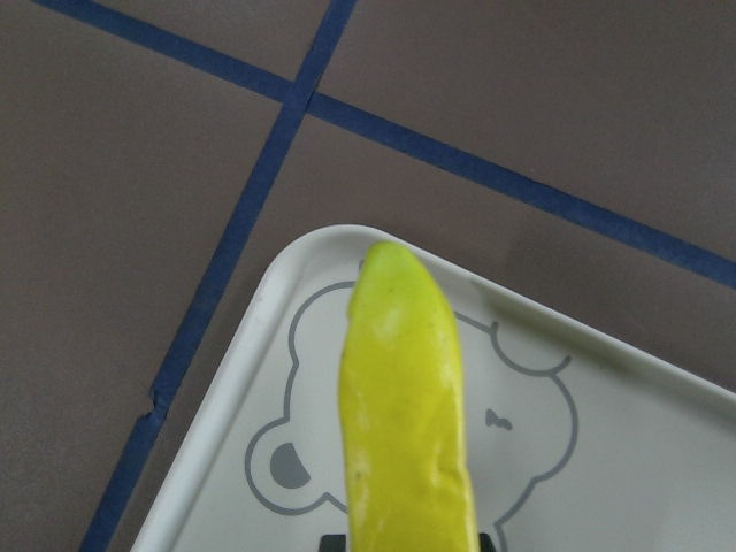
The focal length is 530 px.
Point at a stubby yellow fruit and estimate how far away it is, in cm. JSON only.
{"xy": [403, 414], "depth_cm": 13.2}
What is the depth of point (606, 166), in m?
0.206
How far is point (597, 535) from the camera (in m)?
0.191
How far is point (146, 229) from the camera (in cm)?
21.5
